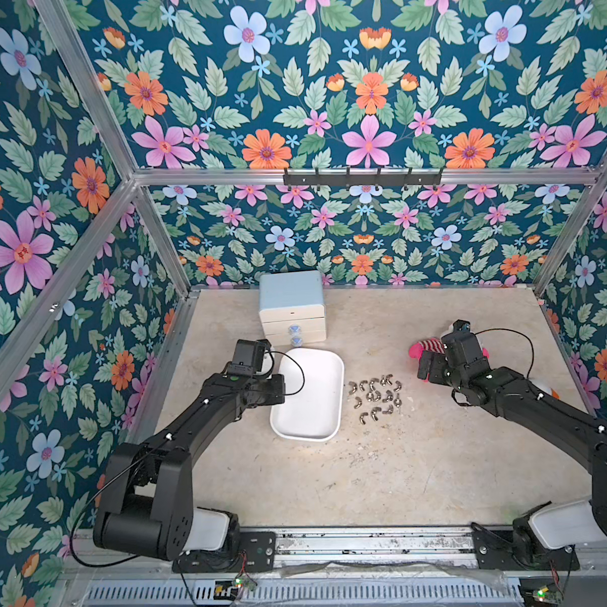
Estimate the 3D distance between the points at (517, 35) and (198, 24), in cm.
62.0
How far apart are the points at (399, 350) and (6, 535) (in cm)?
89.9
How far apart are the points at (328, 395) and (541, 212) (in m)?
0.79
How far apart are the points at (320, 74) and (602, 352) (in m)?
0.97
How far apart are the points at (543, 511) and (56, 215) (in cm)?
106.0
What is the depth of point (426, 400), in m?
0.97
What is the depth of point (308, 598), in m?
0.71
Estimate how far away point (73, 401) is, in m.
0.79
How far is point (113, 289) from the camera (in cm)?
91.8
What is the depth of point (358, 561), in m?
0.74
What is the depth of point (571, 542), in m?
0.57
